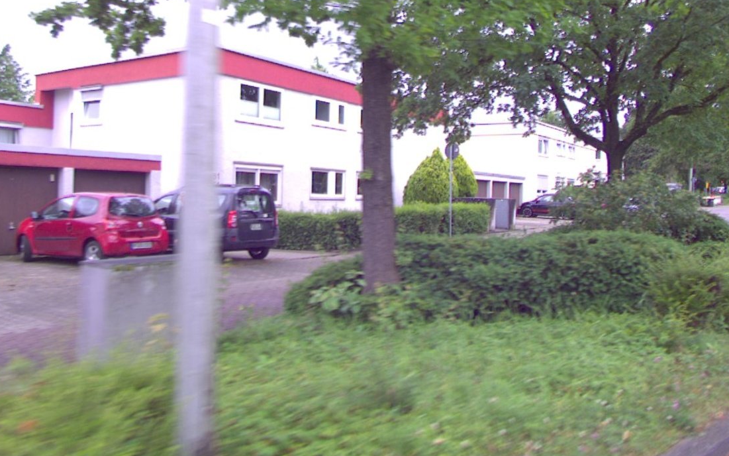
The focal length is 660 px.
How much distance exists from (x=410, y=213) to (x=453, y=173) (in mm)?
7339

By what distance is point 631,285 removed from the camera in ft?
21.1

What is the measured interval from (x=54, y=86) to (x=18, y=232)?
42.6 feet

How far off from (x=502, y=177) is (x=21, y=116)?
26487 mm

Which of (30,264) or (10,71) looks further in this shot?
(10,71)

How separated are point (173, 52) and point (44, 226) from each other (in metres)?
9.36

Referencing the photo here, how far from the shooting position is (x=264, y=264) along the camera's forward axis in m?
13.8

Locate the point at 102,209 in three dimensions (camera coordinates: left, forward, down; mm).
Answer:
(4983, 12111, -333)

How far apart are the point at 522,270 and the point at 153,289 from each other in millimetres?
6373

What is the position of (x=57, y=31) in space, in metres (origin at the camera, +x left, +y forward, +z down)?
(3.98, 8.07, -2.44)

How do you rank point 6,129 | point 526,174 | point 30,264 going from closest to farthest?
point 30,264, point 6,129, point 526,174

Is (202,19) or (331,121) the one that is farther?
(331,121)

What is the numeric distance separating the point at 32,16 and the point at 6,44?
1872 inches

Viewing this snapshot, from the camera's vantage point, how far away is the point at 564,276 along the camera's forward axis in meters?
6.51

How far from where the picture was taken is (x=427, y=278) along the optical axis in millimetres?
6838

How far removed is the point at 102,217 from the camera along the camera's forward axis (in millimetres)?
12077

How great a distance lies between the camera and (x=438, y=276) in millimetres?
6769

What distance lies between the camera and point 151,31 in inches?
417

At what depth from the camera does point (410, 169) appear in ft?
101

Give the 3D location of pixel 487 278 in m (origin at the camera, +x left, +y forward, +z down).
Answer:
(-1.16, 6.47, 0.46)

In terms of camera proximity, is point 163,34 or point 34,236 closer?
point 163,34

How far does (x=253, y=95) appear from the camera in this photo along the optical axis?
24522mm

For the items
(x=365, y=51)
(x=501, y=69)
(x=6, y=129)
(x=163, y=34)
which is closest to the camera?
(x=365, y=51)
